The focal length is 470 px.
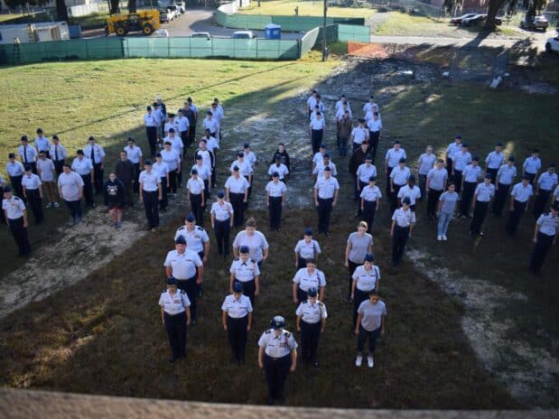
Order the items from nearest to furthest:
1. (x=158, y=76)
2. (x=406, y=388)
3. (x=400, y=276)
(x=406, y=388) < (x=400, y=276) < (x=158, y=76)

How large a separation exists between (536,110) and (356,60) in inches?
457

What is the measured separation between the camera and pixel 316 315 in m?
7.33

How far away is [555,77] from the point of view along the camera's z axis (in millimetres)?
26486

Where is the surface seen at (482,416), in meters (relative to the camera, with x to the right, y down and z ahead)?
(0.74, 0.76, 1.74)

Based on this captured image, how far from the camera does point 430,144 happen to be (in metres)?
18.1

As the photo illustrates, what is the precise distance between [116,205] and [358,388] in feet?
25.7

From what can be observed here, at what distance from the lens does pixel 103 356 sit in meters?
8.15

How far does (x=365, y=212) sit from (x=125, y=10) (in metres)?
58.7

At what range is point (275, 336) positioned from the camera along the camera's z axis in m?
6.65

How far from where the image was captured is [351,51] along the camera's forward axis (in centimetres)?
3266

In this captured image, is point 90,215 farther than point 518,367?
Yes

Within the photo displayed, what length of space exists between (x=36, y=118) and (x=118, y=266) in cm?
1316

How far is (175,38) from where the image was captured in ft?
106

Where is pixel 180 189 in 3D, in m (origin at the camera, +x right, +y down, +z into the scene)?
(-3.10, -0.63, 14.77)

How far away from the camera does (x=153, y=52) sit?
32722mm

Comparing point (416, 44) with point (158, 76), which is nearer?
point (158, 76)

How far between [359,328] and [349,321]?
4.57 feet

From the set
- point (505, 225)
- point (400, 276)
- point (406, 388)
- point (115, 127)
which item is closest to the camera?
point (406, 388)

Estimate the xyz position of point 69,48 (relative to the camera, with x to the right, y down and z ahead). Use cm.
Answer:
(-1437, -1101, 3215)

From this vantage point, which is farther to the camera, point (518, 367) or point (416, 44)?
point (416, 44)

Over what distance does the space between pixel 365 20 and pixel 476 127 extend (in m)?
34.4

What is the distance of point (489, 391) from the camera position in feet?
24.7
